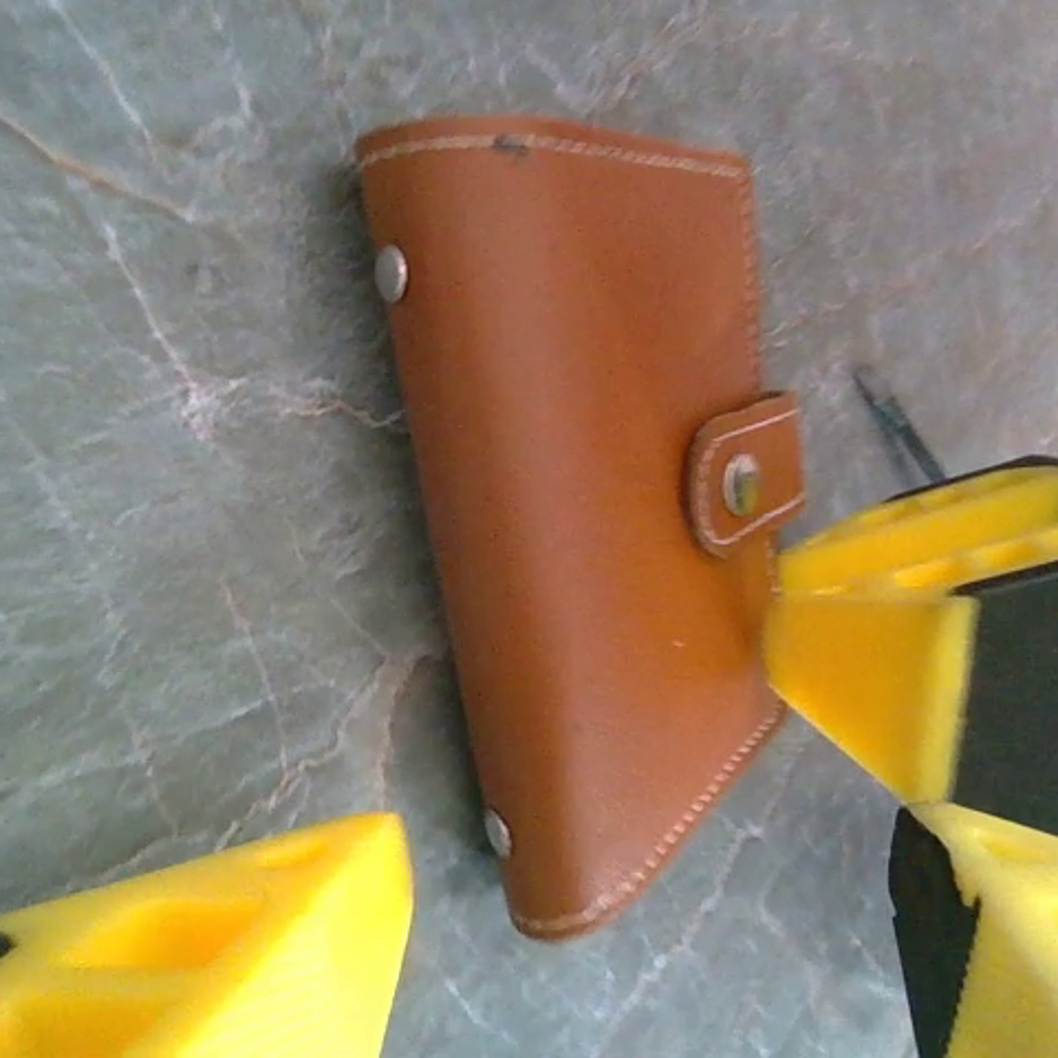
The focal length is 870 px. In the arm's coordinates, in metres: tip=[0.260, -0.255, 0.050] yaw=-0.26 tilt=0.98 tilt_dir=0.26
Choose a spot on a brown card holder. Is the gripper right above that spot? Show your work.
Brown card holder: pixel (567, 265)
Going straight down, the gripper lands at: (424, 785)
Error right in the image ≈ 0.008 m
Error up in the image ≈ 0.068 m
Image right, in the arm's axes = (cos(yaw), sin(yaw)) = (cos(-0.26), sin(-0.26)) = (0.966, -0.257)
Image up, in the arm's axes = (-sin(yaw), cos(yaw)) = (0.257, 0.966)
Move = error right × image right + error up × image up = 0.008 × (0.966, -0.257) + 0.068 × (0.257, 0.966) = (0.025, 0.064) m
New position = tip + move = (0.260, -0.255) + (0.025, 0.064) = (0.285, -0.191) m
Distance to move = √(0.025² + 0.064²) = 0.069 m
Lined up (within 0.02 m)? 0.069 ≥ 0.02, so no
